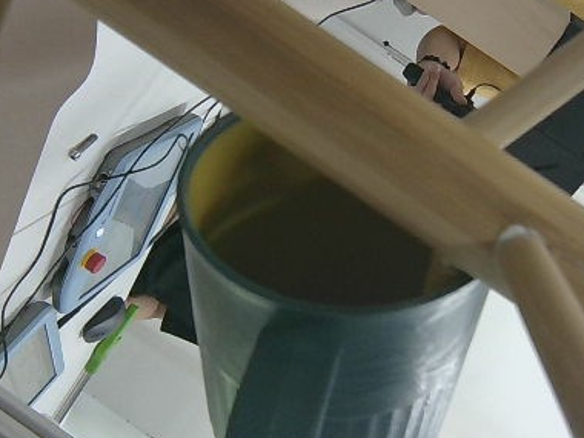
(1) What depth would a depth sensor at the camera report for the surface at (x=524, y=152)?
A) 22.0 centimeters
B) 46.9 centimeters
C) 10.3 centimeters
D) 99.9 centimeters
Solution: D)
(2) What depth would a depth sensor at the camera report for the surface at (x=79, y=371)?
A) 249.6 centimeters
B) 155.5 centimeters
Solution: B)
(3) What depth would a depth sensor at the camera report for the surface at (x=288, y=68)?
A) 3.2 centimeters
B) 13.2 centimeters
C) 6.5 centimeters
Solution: B)
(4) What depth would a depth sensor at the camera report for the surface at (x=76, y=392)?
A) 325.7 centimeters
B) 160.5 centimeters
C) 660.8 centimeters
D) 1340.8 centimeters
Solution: B)
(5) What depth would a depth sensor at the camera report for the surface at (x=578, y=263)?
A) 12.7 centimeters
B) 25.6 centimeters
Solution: A)
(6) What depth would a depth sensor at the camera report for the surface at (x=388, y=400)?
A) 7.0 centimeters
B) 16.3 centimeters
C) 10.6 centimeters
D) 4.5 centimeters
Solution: B)
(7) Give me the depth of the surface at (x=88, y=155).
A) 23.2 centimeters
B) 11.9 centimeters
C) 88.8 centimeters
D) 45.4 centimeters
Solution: C)
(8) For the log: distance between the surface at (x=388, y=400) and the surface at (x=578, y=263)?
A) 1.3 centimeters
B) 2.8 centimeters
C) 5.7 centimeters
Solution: C)
